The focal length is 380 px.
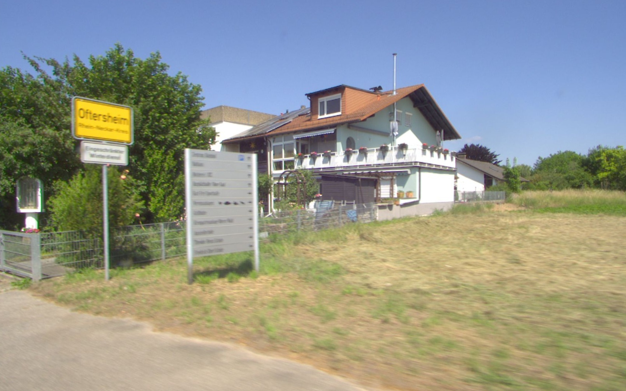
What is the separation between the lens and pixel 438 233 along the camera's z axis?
1458 centimetres

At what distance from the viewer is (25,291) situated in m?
6.59

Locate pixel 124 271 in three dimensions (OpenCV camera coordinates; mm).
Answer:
(-3658, 1416, 7410)

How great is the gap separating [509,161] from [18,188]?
44.2 meters

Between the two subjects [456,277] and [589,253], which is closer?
[456,277]

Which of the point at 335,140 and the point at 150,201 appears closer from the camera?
the point at 150,201

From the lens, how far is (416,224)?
16451 mm

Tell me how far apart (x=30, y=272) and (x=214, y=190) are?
4086mm

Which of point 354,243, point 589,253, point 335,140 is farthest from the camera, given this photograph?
point 335,140

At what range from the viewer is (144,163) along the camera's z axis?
1207 centimetres

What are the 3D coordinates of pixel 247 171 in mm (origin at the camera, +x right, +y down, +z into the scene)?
(-1229, -437, 7204)

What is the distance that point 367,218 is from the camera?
17.0m

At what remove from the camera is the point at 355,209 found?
1615cm

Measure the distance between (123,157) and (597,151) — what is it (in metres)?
72.1

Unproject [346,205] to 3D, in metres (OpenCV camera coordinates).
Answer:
(1.47, 0.41, 16.76)

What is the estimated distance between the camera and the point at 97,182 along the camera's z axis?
790 centimetres

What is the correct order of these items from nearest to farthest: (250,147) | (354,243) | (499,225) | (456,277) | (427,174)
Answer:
1. (456,277)
2. (354,243)
3. (499,225)
4. (427,174)
5. (250,147)

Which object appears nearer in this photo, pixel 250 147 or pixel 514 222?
pixel 514 222

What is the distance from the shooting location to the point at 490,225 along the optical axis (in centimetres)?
1661

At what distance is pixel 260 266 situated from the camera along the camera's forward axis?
8.28 m

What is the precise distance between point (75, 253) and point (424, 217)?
15867 mm

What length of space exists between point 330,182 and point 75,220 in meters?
11.1

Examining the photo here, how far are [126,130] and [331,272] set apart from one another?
477cm
